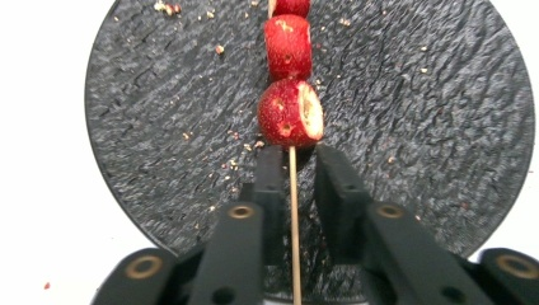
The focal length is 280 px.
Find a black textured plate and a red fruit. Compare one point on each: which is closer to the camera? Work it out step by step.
Black textured plate: at (420, 78), depth ≈ 14.3 cm
Red fruit: at (290, 115), depth ≈ 9.5 cm
Compare the depths: 9.5 < 14.3
Answer: red fruit
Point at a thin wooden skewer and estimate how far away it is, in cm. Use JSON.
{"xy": [296, 273], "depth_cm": 10.2}
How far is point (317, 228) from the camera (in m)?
0.106
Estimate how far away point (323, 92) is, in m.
0.142
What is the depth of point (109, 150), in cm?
11.5
